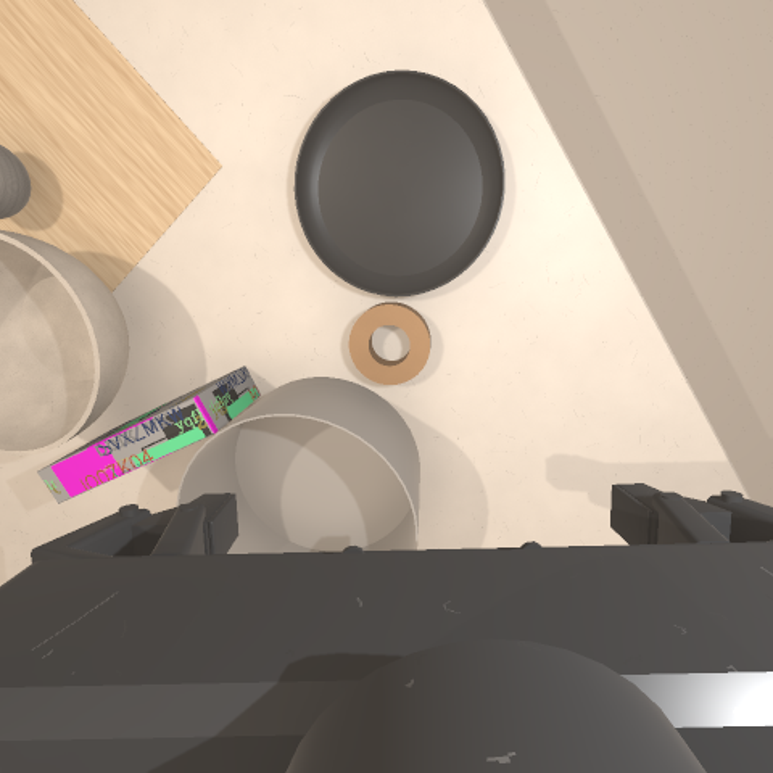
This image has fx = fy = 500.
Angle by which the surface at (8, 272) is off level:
54°
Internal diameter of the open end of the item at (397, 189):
0.146 m
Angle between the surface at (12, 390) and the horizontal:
60°
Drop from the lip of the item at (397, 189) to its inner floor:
0.013 m
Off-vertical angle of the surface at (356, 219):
90°
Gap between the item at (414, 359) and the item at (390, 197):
0.006 m
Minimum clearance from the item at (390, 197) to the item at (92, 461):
0.111 m
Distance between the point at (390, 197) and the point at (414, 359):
0.121 m
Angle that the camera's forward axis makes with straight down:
17°
